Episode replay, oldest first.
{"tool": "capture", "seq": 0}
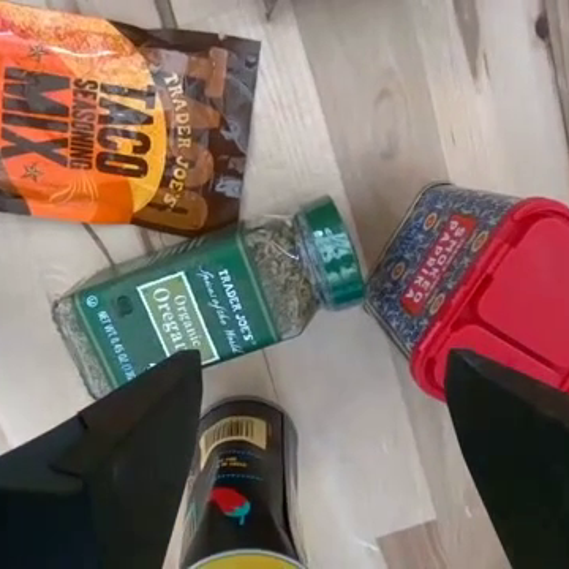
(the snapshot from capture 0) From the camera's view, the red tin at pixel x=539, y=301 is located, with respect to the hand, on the right.
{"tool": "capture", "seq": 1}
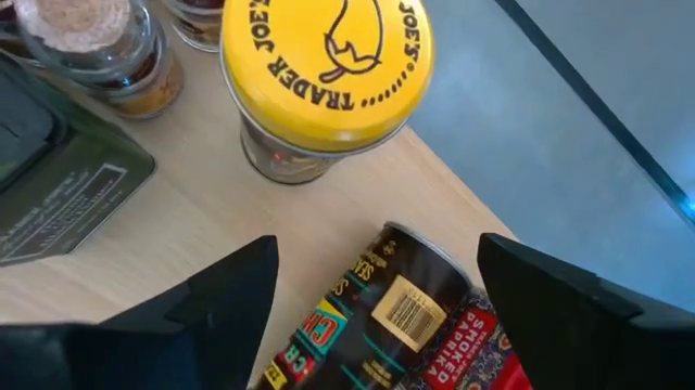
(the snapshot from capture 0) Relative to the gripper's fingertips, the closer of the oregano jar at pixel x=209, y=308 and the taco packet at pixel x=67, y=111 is the oregano jar.
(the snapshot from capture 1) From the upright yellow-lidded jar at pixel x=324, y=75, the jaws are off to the right as seen in the photo.
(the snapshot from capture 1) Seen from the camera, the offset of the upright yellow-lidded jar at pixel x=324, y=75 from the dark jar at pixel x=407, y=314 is 3 cm left, 7 cm up and 7 cm back.
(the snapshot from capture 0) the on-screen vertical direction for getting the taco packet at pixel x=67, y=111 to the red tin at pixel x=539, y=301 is down
